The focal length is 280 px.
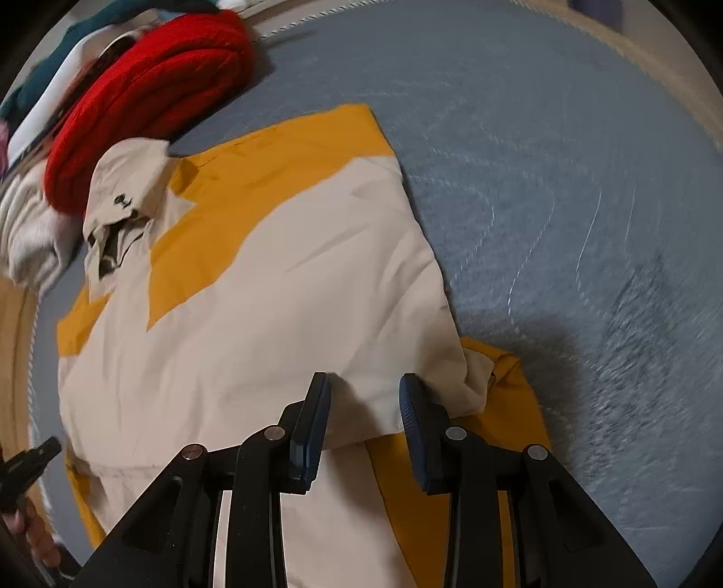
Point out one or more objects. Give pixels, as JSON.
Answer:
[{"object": "red knit garment", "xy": [149, 91]}]

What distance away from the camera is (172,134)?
0.372m

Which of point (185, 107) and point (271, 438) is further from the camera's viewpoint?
point (185, 107)

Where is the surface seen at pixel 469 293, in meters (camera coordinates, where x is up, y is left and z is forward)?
(0.006, -0.057, 0.142)

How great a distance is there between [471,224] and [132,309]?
30.7cm

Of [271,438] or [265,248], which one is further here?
[265,248]

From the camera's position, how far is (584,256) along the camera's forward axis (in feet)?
0.420

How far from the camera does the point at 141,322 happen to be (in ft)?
0.649

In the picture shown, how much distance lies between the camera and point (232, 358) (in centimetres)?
14.5

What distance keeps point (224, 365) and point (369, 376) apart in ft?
0.283

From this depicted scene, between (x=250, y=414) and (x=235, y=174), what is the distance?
0.213 metres

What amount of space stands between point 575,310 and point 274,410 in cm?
17.0

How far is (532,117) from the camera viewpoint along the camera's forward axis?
0.172 m

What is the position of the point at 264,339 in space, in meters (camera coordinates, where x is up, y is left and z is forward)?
(-0.018, 0.052, 0.142)

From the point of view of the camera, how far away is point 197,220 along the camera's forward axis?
0.204m

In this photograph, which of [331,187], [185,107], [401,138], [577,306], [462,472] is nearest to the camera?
[462,472]

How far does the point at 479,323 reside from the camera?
136mm

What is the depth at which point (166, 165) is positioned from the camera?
214 mm
